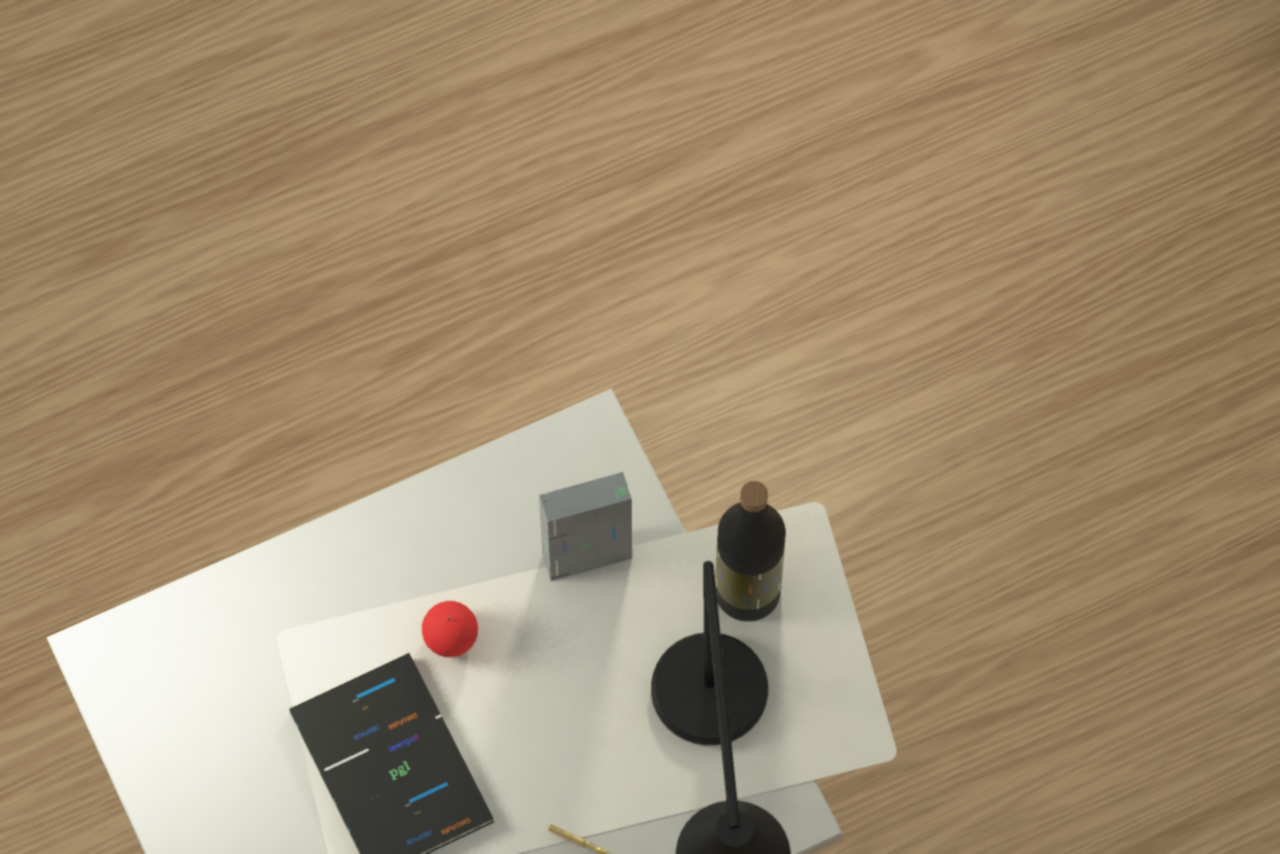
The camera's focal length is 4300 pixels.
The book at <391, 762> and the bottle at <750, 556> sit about 0.48m from each other.
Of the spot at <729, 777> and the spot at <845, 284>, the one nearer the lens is the spot at <729, 777>.
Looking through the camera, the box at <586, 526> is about 4.82m away.
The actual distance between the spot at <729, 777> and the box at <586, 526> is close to 0.41m.
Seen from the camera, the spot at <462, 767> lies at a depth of 4.85m.
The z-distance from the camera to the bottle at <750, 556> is 4.75m.
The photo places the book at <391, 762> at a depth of 4.85m.
